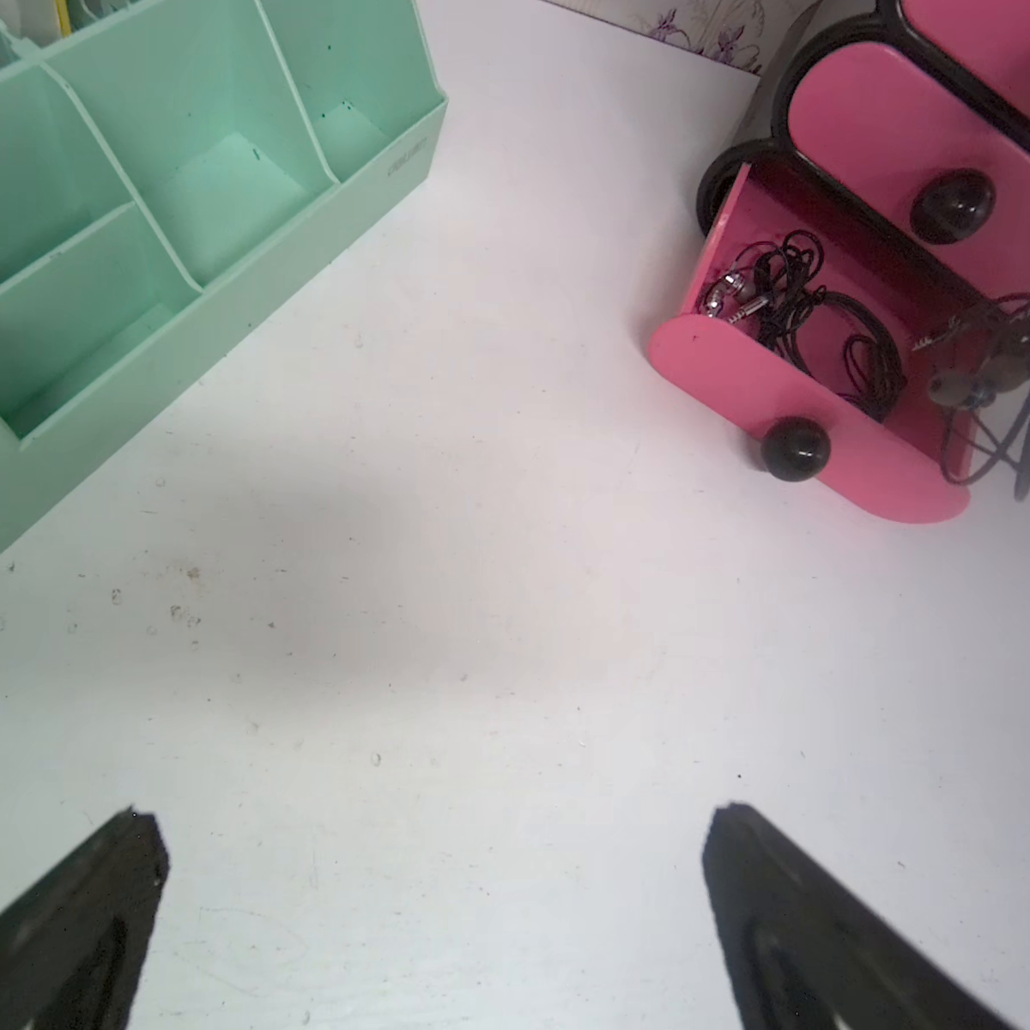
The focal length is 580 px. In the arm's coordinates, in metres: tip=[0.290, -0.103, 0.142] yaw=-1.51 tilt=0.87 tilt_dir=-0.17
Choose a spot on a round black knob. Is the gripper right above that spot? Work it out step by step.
Round black knob: at (954, 205)
Where the gripper would land: (344, 787)
Error right in the image ≈ 0.254 m
Error up in the image ≈ 0.230 m
Image right, in the arm's axes = (cos(yaw), sin(yaw)) = (cos(-1.51), sin(-1.51)) = (0.061, -0.998)
Image up, in the arm's axes = (-sin(yaw), cos(yaw)) = (0.998, 0.061)
Move = error right × image right + error up × image up = 0.254 × (0.061, -0.998) + 0.230 × (0.998, 0.061) = (0.245, -0.239) m
New position = tip + move = (0.290, -0.103) + (0.245, -0.239) = (0.535, -0.342) m
Length of the move = √(0.245² + (-0.239)²) = 0.342 m
Lined up (within 0.02 m)? 0.342 ≥ 0.02, so no
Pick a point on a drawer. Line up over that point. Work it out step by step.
Drawer: at (874, 119)
Where the gripper would land: (344, 787)
Error right in the image ≈ 0.220 m
Error up in the image ≈ 0.268 m
Image right, in the arm's axes = (cos(yaw), sin(yaw)) = (cos(-1.51), sin(-1.51)) = (0.061, -0.998)
Image up, in the arm's axes = (-sin(yaw), cos(yaw)) = (0.998, 0.061)
Move = error right × image right + error up × image up = 0.220 × (0.061, -0.998) + 0.268 × (0.998, 0.061) = (0.281, -0.203) m
New position = tip + move = (0.290, -0.103) + (0.281, -0.203) = (0.571, -0.306) m
Length of the move = √(0.281² + (-0.203)²) = 0.347 m
Lined up to begin with (within 0.02 m)? 0.347 ≥ 0.02, so no
